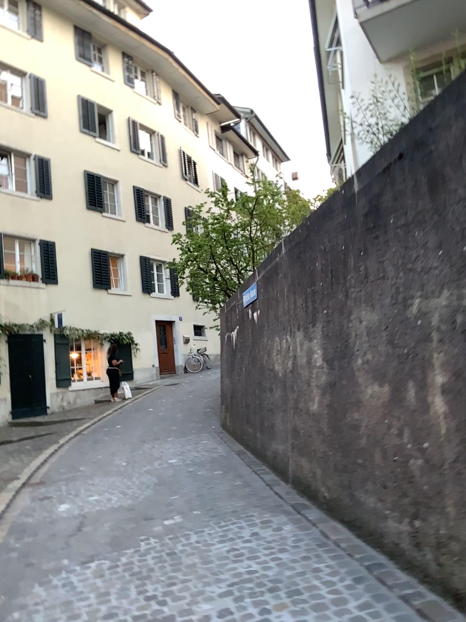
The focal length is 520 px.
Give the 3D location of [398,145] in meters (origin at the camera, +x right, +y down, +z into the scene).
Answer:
(1.00, -0.95, 3.10)

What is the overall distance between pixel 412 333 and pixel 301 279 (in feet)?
6.45

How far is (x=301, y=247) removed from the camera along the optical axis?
16.0 ft

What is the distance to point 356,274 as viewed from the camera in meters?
3.68

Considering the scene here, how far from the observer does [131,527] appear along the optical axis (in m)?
4.31

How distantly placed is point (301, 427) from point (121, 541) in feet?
5.91

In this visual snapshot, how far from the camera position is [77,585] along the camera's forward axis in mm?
3338

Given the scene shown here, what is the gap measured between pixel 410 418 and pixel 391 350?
1.44 ft

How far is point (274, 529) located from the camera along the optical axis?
12.7ft

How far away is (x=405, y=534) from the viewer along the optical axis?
2.95 m

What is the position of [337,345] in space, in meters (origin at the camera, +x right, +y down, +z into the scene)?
(0.81, 0.31, 3.99)

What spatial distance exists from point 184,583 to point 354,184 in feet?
9.48

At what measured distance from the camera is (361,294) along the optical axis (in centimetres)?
360

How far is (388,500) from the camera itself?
3.16m

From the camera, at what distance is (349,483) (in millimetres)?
3707

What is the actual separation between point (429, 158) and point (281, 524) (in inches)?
111

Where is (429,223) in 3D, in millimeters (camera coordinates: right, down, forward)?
(1071, -437, 2799)

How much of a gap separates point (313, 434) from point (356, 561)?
1352mm
